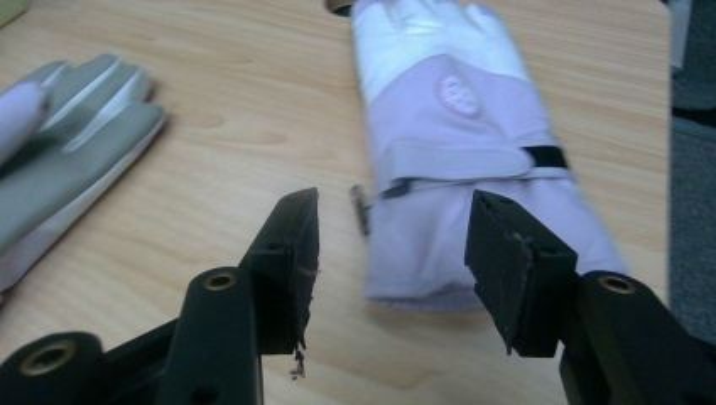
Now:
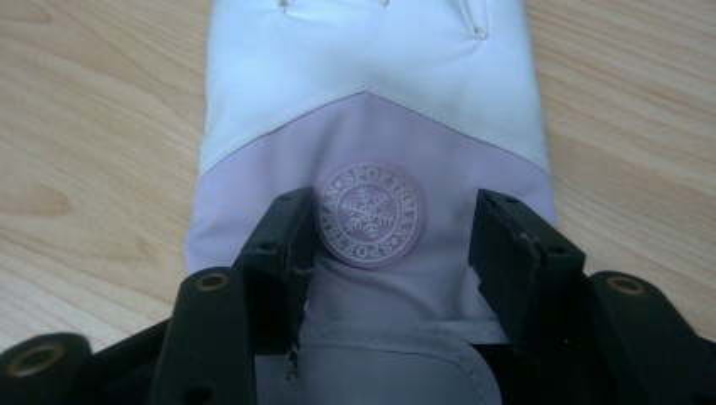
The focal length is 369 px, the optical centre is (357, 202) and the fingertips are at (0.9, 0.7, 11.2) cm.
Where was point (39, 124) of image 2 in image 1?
[258, 106]
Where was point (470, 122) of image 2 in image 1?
[491, 68]
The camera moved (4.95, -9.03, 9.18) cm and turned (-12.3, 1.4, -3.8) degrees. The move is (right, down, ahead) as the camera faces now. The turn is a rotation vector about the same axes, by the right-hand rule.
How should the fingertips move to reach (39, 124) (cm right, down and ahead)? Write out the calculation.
Same point in image 1: (258, 106)
Lens distortion: small
Without the rotation = (258, 106) rotated by (12.3, -1.4, 3.8) degrees = (249, 6)
Parallax in x = 249 - 39 = 210 px
Pixels from centre = 249 - 357 = -108 px
Depth = (focal length × move right - pixels from centre × move ahead) / parallax = (369 × 4.95 - (-108) × 9.18) / 210 = (1826.55 - (-991.44)) / 210 = 2817.99 / 210 = 13.4 cm
Right of the camera ≈ -11.7 cm
Down from the camera ≈ -2.9 cm
From the fingertips = (right, down, depth) - fingertips = (-11.7, -2.9, 13.4) - (0.9, 0.7, 11.2) = (-12.6, -3.6, 2.2) cm
Is that point where the fingertips would close? no
